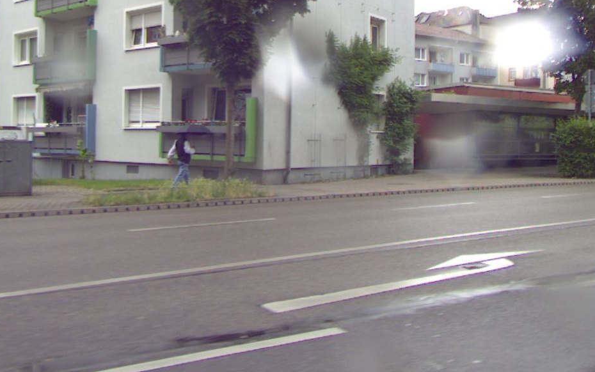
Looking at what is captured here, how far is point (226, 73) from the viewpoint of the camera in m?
15.1

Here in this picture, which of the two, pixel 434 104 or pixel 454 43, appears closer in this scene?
pixel 434 104

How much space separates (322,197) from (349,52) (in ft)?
30.5

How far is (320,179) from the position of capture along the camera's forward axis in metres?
19.4

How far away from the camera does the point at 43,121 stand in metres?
24.0

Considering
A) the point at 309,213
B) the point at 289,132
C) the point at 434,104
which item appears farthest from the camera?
the point at 434,104

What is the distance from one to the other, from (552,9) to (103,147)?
1888 centimetres

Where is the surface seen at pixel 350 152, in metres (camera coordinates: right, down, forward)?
(1.83, -1.17, 23.13)

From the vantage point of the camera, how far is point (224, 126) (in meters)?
15.4

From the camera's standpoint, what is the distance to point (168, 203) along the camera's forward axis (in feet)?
42.4

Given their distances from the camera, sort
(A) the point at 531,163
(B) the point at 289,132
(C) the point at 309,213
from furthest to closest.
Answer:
(A) the point at 531,163 → (B) the point at 289,132 → (C) the point at 309,213

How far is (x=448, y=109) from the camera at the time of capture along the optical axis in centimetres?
3099

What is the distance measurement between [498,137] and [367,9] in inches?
470

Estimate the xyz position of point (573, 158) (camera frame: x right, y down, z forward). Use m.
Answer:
(10.73, -1.13, 27.04)

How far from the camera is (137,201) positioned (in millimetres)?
12979

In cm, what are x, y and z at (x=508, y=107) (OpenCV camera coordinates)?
(982, -368, 3167)

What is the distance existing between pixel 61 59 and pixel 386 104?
12.7 meters

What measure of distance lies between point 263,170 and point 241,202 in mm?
5741

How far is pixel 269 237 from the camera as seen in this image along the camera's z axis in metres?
8.54

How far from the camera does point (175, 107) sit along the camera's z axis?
21053 mm

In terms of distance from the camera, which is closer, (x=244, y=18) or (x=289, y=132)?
(x=244, y=18)

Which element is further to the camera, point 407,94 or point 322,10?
point 407,94

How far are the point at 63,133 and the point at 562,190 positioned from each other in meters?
17.1
